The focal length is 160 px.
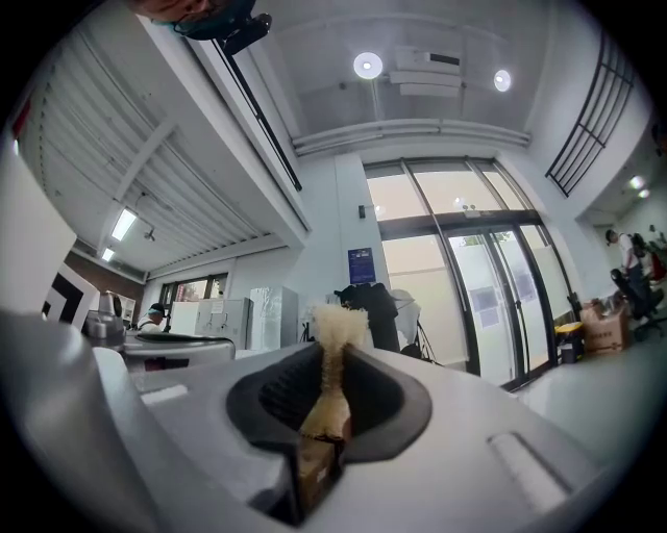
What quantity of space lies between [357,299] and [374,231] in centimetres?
107.8

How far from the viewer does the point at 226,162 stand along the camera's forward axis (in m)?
0.978

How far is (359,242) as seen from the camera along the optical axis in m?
2.047

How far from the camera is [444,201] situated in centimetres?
245.4

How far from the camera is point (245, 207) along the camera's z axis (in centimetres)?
151.7

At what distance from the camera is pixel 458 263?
1944 mm

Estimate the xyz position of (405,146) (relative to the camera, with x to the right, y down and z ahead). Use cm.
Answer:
(162.7, -275.0, 290.3)

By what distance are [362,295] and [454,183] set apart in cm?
328.3

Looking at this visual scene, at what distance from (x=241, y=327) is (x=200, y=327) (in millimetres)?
693

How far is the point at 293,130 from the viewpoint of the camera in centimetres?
276.2

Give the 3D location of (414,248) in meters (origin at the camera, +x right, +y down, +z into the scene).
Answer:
(1.235, -0.271, 2.284)

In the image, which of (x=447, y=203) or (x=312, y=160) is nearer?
(x=447, y=203)

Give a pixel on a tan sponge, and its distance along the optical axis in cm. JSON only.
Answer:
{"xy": [334, 324], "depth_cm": 10.2}

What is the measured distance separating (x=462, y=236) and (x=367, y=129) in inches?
114.67

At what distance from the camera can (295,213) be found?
2.019 meters

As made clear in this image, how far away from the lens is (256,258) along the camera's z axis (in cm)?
234.9

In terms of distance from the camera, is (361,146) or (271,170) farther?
(361,146)

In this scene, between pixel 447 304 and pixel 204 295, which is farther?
pixel 204 295
